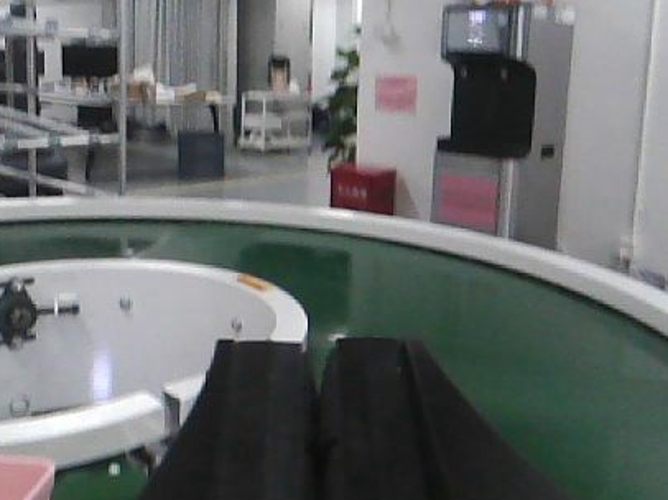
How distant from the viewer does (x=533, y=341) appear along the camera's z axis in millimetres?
1066

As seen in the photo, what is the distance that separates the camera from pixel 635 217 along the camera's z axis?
3150 mm

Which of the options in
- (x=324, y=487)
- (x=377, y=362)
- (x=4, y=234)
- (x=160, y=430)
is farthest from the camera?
(x=4, y=234)

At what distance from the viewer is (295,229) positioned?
160.1 centimetres

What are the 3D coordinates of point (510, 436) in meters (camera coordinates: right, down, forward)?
(0.172, 0.181, 0.819)

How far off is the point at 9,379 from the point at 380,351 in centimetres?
115.8

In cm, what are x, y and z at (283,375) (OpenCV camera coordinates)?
(-0.7, 1.6, 10.8)

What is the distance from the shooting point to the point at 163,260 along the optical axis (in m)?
1.350

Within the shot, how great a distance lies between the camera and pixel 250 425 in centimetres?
9.8

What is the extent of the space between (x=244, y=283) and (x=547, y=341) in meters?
0.411

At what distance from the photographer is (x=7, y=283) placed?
114.2 centimetres

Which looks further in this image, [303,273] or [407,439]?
[303,273]

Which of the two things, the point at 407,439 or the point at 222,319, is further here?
the point at 222,319

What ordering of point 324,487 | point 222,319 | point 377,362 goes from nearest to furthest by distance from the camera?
point 324,487
point 377,362
point 222,319

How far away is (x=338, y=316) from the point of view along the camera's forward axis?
1.123 metres

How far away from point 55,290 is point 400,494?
1.160 metres

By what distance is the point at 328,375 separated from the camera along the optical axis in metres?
0.110

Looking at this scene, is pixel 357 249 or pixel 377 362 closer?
pixel 377 362

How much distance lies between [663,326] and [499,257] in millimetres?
356

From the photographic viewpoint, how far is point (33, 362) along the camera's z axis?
3.857ft

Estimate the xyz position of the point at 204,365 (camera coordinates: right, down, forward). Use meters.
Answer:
(-0.187, 0.166, 1.185)
